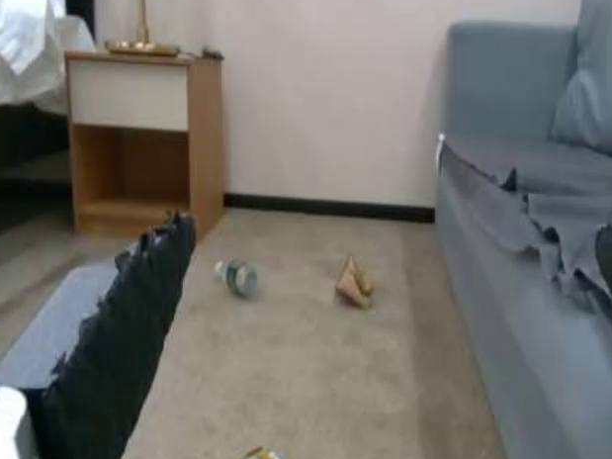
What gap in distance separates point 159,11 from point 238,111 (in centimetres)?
40.6

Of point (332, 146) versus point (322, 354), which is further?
point (332, 146)

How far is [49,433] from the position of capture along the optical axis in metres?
0.071

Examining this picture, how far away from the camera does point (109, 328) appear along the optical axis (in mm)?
83

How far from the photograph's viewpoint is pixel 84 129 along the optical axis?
1.633 meters

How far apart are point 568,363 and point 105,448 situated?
482mm

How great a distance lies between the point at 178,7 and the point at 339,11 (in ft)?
2.019

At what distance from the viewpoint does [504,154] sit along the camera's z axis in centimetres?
116.4

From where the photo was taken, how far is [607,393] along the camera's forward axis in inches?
15.32

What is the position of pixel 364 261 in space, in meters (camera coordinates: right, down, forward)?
(0.189, 0.077, 1.518)

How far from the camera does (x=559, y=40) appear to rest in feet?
5.071

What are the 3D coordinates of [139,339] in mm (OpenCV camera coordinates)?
(-30, 15, 92)

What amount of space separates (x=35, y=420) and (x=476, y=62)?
5.706 ft

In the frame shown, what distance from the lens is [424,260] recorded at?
1550 mm

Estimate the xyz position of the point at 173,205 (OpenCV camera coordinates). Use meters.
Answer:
(-0.442, -0.061, 1.678)

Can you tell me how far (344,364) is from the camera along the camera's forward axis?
1031 millimetres

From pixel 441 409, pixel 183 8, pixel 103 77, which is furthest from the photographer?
pixel 183 8

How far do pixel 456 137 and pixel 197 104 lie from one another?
833 millimetres

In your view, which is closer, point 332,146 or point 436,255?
point 436,255

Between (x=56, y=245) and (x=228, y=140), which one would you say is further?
(x=228, y=140)

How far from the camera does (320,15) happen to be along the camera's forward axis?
1813mm

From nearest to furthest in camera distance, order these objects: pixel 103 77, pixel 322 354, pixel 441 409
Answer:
pixel 441 409
pixel 322 354
pixel 103 77

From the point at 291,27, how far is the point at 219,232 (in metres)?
0.645
